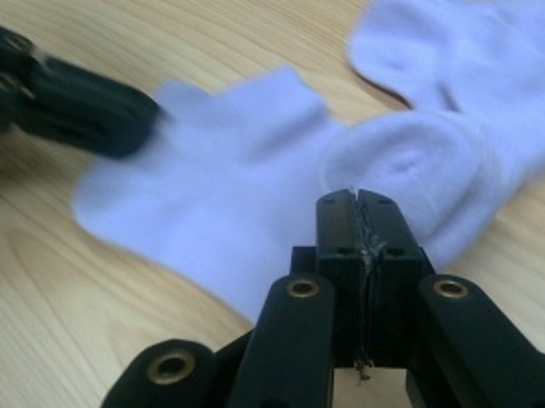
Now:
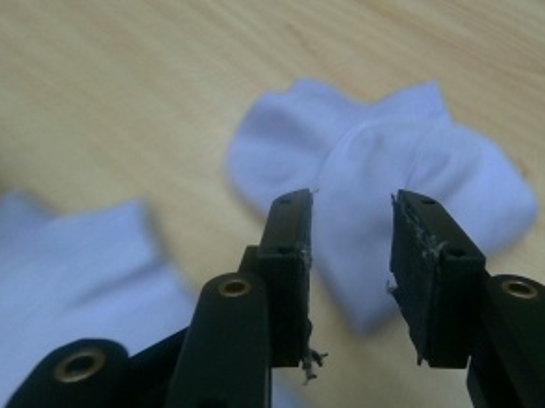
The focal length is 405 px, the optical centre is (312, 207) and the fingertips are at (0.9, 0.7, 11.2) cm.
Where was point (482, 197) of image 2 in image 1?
out of view
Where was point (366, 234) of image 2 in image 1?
[509, 95]
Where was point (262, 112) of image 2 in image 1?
[386, 5]
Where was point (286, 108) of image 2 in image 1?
[407, 1]
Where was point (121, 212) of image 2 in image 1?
[274, 78]
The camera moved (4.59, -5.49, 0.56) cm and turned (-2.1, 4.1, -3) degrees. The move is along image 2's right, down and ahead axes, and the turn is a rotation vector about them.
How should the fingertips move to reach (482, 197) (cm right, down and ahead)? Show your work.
Match in image 1: out of view, so can't triangulate
Estimated depth ≈ 16.2 cm
Right of the camera = (x - centre x) · depth / focal length = (482 - 312) · 16.2 / 405 = 6.8 cm
Down from the camera = (y - centre y) · depth / focal length = (197 - 207) · 16.2 / 405 = -0.4 cm
From the fingertips = (right, down, depth) - fingertips = (6.8, -0.4, 16.2) - (0.9, 0.7, 11.2) = (5.9, -1.1, 5.0) cm
Between the fingers? no
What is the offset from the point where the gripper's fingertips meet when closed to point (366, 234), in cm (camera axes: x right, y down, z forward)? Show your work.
Match in image 1: (509, 95)
Lens distortion: small
With the camera's turn undone = (509, 95) rotated by (2.1, -4.1, 3) degrees = (482, 92)
Disparity in y = 92 - 234 = -142 px
Pixels from centre = 92 - 207 = -115 px
Depth = (focal length · move down - pixels from centre · move ahead) / disparity = (405 · (-5.49) - (-115) · 0.56) / (-142) = (-2223.45 - (-64.4)) / (-142) = -2159.05 / (-142) = 15.2 cm
Right of the camera = (x - centre x) · depth / focal length = (366 - 312) · 15.2 / 405 = 2.0 cm
Down from the camera = (y - centre y) · depth / focal length = (234 - 207) · 15.2 / 405 = 1.0 cm
From the fingertips = (right, down, depth) - fingertips = (2.0, 1.0, 15.2) - (0.9, 0.7, 11.2) = (1.1, 0.3, 4.0) cm
Between the fingers? no
